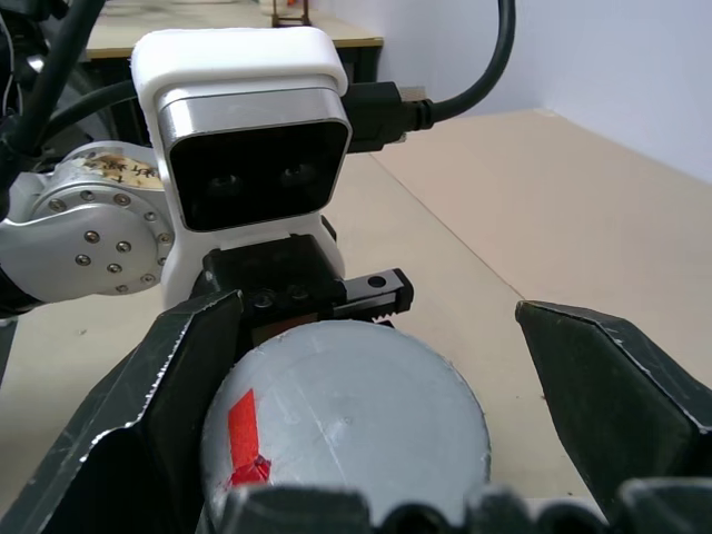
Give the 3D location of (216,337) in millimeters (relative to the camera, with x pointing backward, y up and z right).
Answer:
(-79, -13, -24)

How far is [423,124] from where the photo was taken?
0.458 ft

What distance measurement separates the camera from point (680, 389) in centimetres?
6.0

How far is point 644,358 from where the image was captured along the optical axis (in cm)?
6.6

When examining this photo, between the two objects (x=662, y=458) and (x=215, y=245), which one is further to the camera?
(x=215, y=245)

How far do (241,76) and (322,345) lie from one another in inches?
2.44

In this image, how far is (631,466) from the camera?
6.5 centimetres

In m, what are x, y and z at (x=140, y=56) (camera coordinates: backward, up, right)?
(-0.097, 0.046, -0.046)

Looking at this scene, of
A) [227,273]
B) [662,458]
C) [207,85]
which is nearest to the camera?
[662,458]

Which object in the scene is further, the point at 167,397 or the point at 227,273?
the point at 227,273

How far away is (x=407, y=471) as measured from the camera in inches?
2.70

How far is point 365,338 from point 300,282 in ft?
0.17

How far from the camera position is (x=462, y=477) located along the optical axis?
70mm

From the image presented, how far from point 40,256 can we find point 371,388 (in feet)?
0.51

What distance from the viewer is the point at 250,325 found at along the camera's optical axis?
0.12m

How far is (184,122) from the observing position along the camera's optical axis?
93 millimetres

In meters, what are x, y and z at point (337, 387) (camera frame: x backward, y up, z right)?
(-0.078, -0.022, -0.002)

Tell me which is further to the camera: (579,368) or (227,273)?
(227,273)

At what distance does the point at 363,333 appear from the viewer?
8.8cm

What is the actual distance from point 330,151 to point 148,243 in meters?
0.10

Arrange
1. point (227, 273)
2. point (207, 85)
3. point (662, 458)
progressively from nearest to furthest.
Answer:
point (662, 458) → point (207, 85) → point (227, 273)

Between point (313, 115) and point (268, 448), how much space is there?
0.233 ft

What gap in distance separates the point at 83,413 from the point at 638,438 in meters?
0.08
